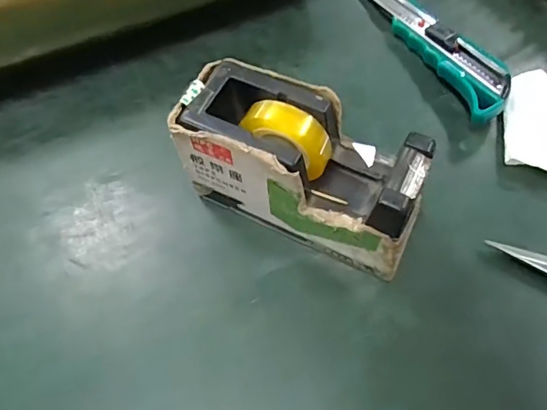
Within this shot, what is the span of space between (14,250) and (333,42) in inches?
10.60

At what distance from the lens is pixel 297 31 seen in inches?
15.14

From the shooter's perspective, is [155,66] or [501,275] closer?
[501,275]

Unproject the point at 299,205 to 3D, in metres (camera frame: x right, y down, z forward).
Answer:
(0.014, 0.000, 0.259)

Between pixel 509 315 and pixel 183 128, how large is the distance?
0.21 m

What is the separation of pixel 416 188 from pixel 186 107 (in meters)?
0.12

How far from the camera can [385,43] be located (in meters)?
0.37

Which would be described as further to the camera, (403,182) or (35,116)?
(35,116)

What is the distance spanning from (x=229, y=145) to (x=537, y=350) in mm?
202

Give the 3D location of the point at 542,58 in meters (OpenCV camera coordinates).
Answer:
(0.217, -0.118, 0.373)

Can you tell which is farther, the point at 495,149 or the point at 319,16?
the point at 319,16

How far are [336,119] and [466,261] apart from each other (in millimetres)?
117

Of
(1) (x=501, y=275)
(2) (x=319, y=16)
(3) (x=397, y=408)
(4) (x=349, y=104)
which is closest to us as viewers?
(3) (x=397, y=408)

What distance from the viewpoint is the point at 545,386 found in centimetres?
24.7

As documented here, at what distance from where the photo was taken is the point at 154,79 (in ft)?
1.19

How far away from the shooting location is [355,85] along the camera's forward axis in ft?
1.18

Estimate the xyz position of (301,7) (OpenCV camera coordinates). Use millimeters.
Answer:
(24, -165, 398)

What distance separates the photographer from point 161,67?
368mm

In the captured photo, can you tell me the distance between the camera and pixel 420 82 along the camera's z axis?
1.166 ft

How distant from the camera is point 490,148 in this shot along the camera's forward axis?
0.32 meters

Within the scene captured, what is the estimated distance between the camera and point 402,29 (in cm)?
36.2

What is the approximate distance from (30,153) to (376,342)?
0.26m

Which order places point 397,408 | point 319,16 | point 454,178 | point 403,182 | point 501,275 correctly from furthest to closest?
1. point 319,16
2. point 454,178
3. point 501,275
4. point 397,408
5. point 403,182
